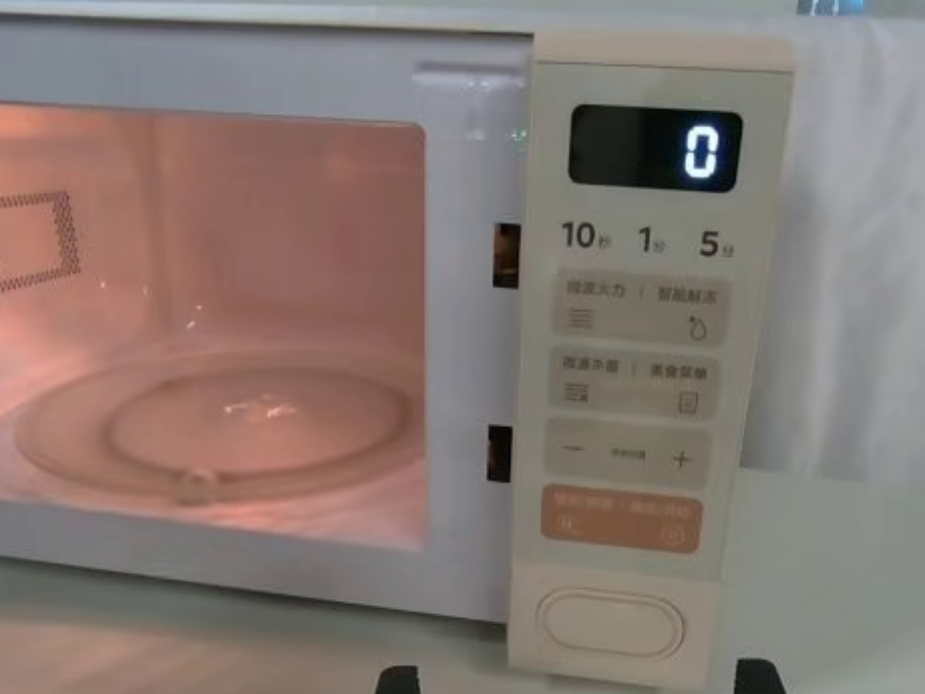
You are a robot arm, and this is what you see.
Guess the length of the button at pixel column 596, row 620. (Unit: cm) 5.6
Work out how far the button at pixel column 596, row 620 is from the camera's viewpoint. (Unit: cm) 30.4
